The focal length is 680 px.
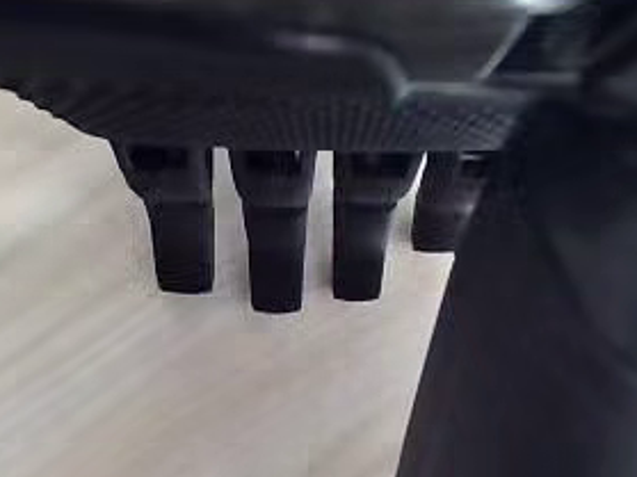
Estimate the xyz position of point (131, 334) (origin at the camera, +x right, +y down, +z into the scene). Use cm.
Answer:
(-4.8, 2.5, 17.4)

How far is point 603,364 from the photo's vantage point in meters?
0.047

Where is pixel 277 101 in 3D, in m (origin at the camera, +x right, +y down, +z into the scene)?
(-0.004, -0.013, 0.066)

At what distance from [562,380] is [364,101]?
0.100 ft

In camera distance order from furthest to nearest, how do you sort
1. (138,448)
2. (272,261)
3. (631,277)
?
(138,448), (272,261), (631,277)

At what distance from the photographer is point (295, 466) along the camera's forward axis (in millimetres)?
208

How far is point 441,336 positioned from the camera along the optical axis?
0.213 feet

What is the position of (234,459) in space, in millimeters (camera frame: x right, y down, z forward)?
(-26, 67, 201)

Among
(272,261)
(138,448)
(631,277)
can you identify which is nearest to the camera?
(631,277)

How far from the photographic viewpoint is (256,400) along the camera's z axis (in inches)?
7.62

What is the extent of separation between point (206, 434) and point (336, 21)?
0.163 m

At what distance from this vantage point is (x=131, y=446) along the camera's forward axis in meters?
0.188

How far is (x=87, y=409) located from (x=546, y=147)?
15.6 centimetres

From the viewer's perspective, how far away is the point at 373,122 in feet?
0.228

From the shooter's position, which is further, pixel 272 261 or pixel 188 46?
pixel 272 261

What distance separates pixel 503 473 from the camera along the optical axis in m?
0.054

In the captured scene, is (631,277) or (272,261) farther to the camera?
(272,261)

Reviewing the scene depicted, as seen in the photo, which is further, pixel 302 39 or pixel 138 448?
pixel 138 448

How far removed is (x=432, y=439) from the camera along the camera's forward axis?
0.063 m

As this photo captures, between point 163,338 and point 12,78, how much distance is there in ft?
0.390

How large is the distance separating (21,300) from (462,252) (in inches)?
5.17

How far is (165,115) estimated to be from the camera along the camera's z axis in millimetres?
74

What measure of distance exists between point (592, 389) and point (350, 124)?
3.7cm
